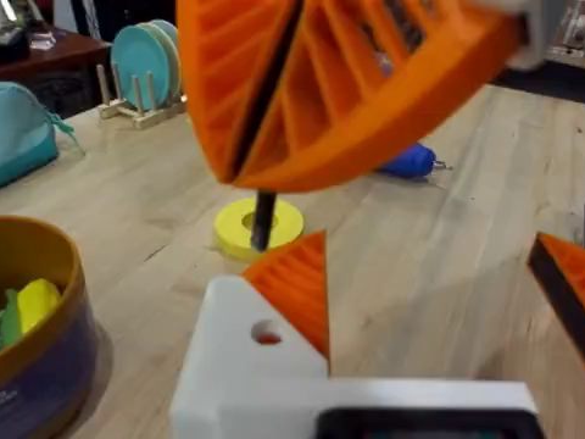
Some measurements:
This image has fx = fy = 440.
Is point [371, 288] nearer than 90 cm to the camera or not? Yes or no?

yes

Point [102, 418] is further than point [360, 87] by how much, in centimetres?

20.3 cm

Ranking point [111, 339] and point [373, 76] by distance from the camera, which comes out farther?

point [111, 339]

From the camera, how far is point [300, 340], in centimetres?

10.8 cm

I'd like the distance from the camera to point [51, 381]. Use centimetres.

25.6 cm

